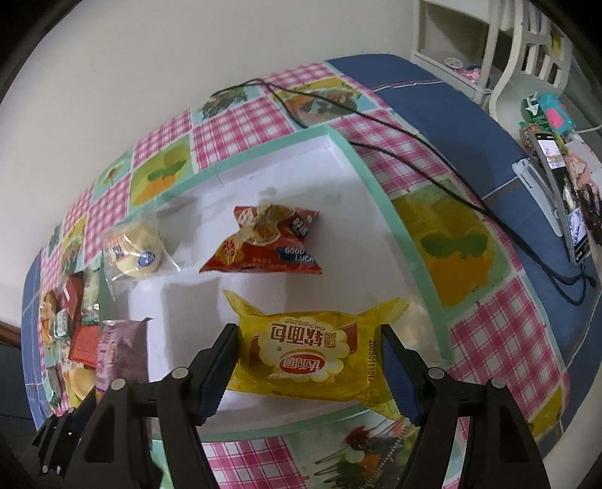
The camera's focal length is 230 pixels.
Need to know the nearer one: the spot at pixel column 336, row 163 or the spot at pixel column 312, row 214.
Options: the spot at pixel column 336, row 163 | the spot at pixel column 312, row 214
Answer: the spot at pixel column 312, row 214
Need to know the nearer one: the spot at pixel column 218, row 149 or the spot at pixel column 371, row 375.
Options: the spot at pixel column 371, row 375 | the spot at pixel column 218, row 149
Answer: the spot at pixel column 371, row 375
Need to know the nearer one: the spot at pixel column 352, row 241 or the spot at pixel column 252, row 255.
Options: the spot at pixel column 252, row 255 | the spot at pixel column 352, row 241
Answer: the spot at pixel column 252, row 255
